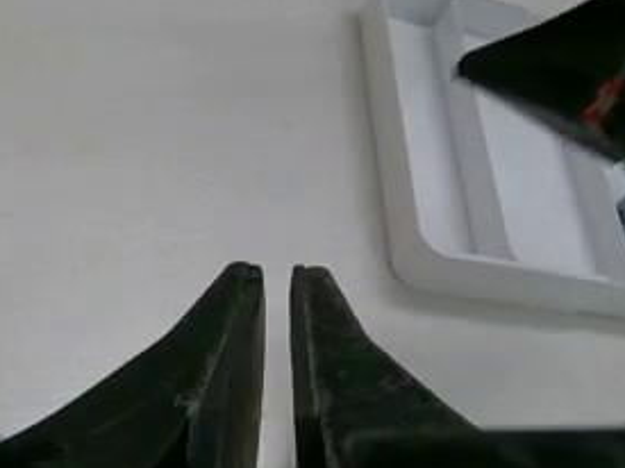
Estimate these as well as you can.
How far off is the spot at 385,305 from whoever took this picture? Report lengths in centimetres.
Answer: Roughly 54.7 cm
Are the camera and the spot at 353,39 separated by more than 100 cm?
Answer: No
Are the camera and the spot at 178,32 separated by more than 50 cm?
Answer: Yes
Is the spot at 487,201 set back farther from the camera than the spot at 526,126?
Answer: No
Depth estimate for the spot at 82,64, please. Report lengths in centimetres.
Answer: Roughly 56.6 cm
